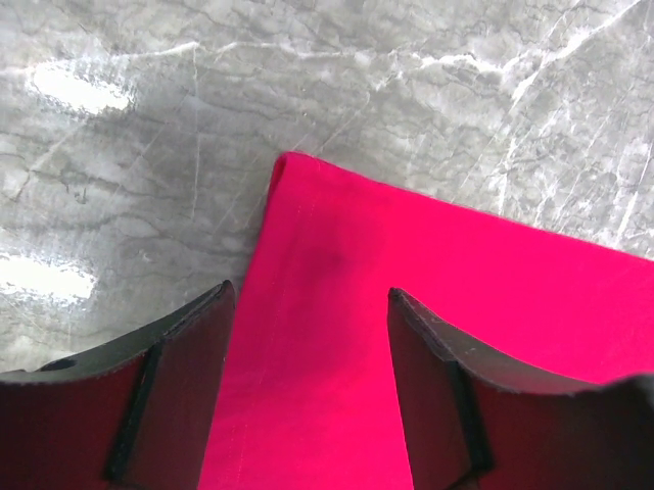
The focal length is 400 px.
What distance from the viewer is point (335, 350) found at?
0.689 ft

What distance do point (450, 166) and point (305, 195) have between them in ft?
0.28

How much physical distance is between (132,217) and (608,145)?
0.942ft

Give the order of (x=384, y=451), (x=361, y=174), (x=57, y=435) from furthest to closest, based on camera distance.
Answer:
(x=384, y=451) > (x=361, y=174) > (x=57, y=435)

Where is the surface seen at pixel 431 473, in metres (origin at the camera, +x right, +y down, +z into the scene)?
(0.024, 0.051, 0.089)

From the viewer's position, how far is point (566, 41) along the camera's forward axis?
0.733 feet

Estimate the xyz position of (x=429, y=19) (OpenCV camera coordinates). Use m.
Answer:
(0.049, -0.108, 0.188)

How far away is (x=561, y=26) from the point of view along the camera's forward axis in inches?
8.63

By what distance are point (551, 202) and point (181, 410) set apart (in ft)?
0.81

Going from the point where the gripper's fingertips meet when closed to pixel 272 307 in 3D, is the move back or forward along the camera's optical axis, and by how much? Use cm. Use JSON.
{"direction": "forward", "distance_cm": 4.1}

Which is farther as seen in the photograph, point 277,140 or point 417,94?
point 417,94

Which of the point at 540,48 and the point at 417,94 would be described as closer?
the point at 417,94

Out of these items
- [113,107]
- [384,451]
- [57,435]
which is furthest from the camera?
[384,451]

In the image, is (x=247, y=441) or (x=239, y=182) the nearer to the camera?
(x=239, y=182)

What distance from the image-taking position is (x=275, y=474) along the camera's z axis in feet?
0.72

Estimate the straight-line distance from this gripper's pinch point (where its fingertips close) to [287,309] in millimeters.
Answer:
48

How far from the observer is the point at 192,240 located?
0.17m

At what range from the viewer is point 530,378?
6.9cm

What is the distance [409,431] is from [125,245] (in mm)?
128

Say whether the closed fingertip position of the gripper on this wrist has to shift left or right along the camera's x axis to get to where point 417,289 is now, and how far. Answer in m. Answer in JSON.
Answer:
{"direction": "right", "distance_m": 0.056}

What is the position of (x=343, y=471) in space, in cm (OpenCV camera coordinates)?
(1.1, 13.4, 23.8)

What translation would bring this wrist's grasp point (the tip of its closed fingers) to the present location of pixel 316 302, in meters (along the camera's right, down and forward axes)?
(0.001, 0.010, 0.048)

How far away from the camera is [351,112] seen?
7.27 inches

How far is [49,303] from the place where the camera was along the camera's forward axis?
15.6 cm

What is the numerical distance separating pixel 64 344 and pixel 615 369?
1.256 ft

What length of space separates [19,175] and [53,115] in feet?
0.08

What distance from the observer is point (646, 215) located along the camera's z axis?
0.30 meters
